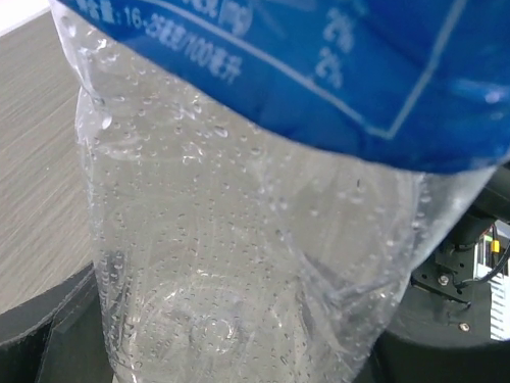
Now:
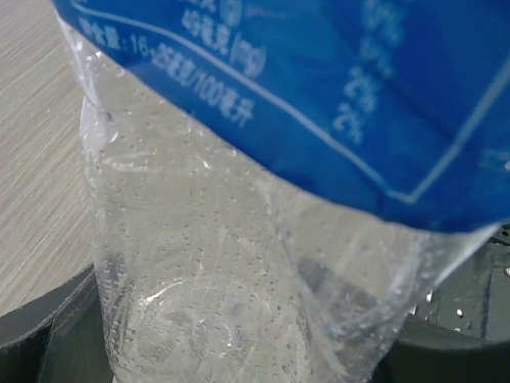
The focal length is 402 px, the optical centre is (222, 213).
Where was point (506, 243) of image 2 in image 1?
[460, 300]
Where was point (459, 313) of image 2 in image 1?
hidden
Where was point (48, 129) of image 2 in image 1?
[47, 185]
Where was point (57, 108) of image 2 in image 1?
[56, 166]
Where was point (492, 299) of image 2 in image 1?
hidden
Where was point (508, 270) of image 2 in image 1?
[462, 325]
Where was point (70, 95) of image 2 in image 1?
[69, 154]
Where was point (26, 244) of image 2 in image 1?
[21, 295]
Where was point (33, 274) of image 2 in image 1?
hidden
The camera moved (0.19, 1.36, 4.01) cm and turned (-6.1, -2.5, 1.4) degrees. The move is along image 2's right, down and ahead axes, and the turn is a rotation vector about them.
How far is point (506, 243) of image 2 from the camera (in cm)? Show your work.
Same point in image 1: (460, 300)
Lens distortion: small
Without the rotation = (460, 300) rotated by (6.1, 2.5, -1.4) degrees = (482, 252)
Disparity in x = 482 - 506 = -24 px
Pixels from centre = 482 - 222 = 260 px
Depth = (focal length * move right - pixels from centre * move ahead) / disparity = (402 * 0.19 - 260 * 4.01) / (-24) = (76.38 - 1042.6) / (-24) = -966.22 / (-24) = 40.3 cm
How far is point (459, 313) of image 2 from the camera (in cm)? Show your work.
Same point in image 1: hidden, so can't triangulate
Depth by eye ≈ 35.7 cm
